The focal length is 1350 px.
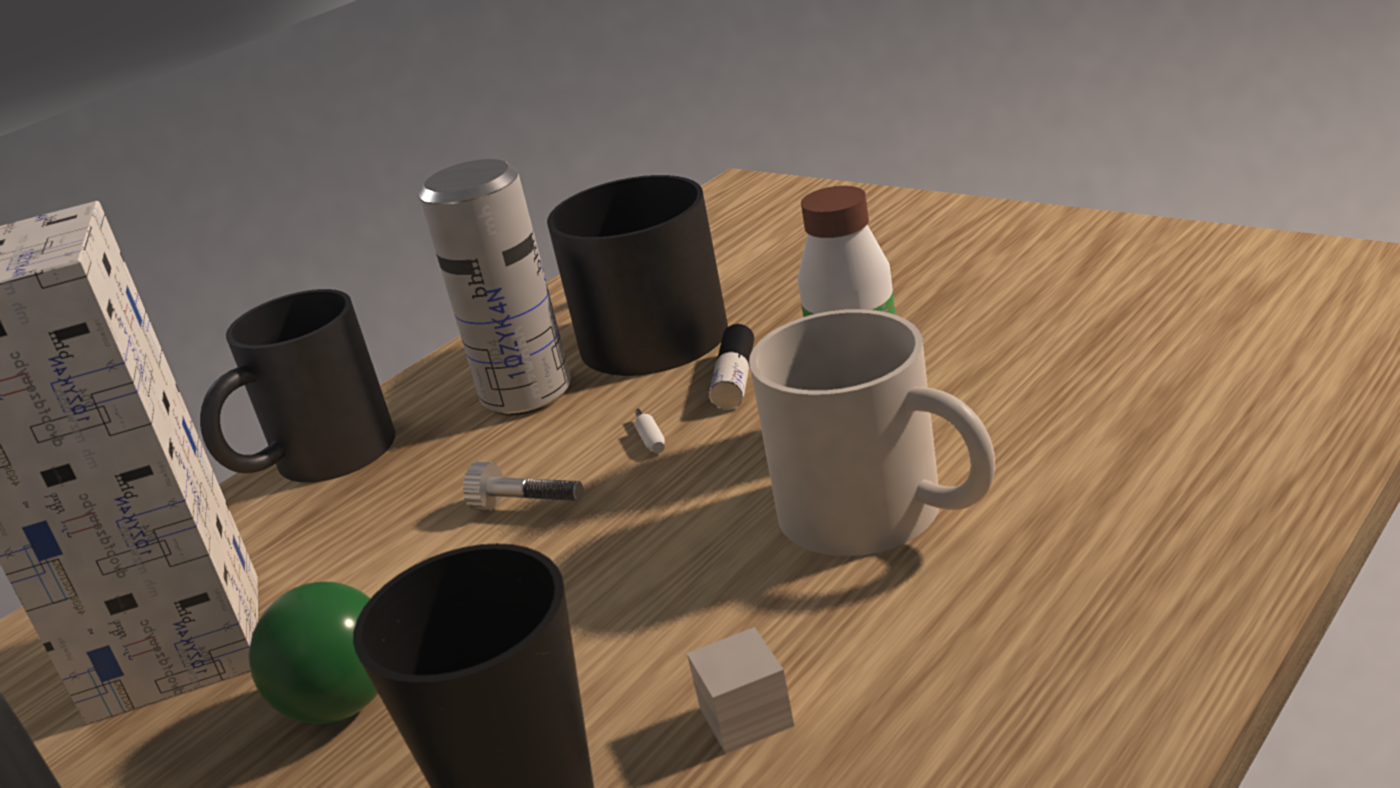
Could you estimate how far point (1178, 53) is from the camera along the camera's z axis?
330.0 centimetres

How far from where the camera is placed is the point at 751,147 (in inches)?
128.38

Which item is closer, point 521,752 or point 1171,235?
point 521,752

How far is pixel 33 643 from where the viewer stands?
642mm

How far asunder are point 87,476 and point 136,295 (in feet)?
0.284

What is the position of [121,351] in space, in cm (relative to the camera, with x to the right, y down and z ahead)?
(-22.2, -1.6, 51.9)

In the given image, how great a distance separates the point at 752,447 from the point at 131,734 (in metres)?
0.311

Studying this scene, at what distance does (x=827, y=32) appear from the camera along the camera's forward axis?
4.019 metres

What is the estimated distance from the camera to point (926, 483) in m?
0.582

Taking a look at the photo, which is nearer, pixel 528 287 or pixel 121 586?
pixel 121 586

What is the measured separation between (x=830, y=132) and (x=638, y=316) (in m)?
2.595

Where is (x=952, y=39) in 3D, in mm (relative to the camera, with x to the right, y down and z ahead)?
(697, -979, 3734)

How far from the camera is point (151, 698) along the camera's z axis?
58.4 cm

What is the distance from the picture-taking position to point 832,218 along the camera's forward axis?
60.9 centimetres

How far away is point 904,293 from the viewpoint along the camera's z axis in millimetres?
798

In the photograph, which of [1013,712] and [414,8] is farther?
[414,8]

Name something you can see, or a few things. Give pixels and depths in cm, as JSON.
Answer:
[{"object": "mug", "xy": [860, 435], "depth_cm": 55.8}]

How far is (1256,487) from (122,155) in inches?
167.81
